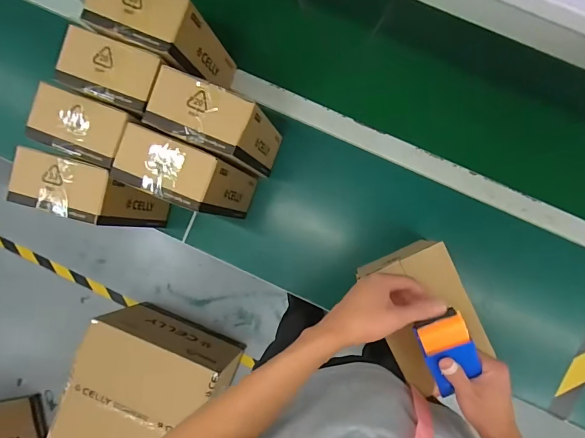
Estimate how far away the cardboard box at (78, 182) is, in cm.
62.5
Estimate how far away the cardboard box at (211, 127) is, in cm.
61.2
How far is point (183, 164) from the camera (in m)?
0.569
